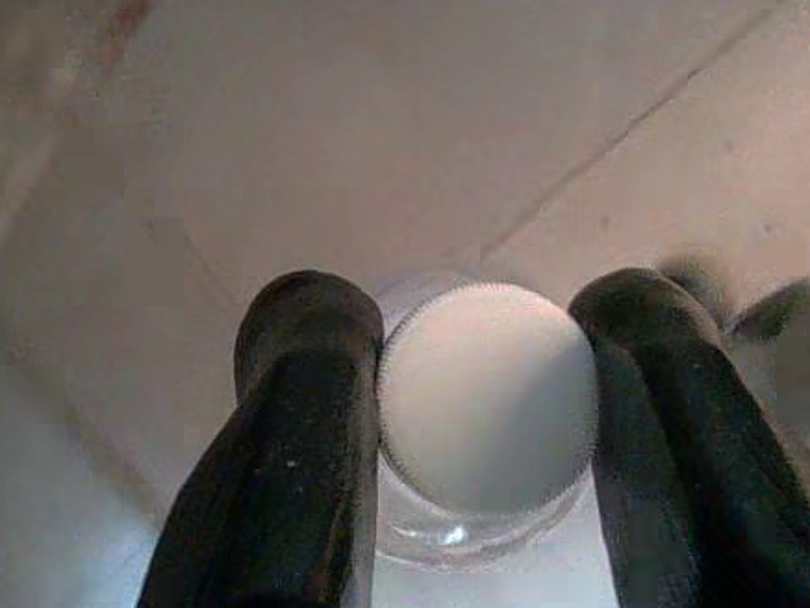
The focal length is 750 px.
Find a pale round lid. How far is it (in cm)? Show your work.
Pixel: (488, 386)
Edge pixels: (487, 284), (487, 512)
Apparent span = 512 - 284 = 228 px
Physical span ≈ 2.7 cm
Depth = focal length · physical span / apparent span = 750 · 2.7 / 228 = 8.9 cm
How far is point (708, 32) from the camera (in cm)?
56.1
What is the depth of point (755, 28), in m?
0.554
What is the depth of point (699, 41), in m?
0.563
